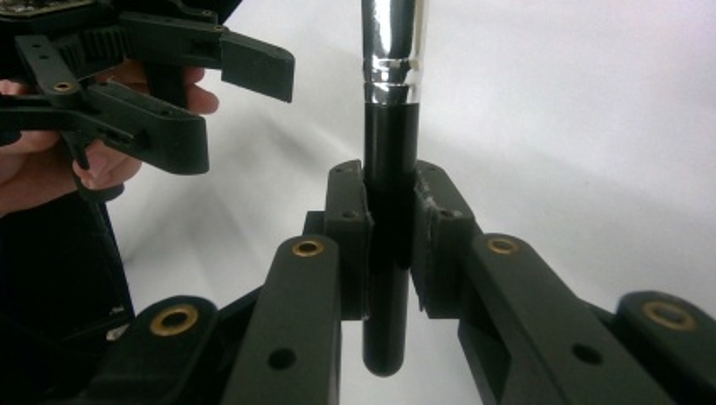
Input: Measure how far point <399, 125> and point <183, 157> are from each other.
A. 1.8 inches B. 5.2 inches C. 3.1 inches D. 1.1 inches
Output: C. 3.1 inches
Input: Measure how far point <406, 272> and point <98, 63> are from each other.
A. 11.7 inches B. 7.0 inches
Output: B. 7.0 inches
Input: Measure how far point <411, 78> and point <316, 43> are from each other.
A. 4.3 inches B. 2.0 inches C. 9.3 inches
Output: C. 9.3 inches
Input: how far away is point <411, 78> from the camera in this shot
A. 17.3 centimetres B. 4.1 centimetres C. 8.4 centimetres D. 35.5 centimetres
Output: C. 8.4 centimetres
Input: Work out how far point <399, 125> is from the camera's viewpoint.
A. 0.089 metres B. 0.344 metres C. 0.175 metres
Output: A. 0.089 metres
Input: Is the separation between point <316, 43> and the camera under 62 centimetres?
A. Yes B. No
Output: A. Yes
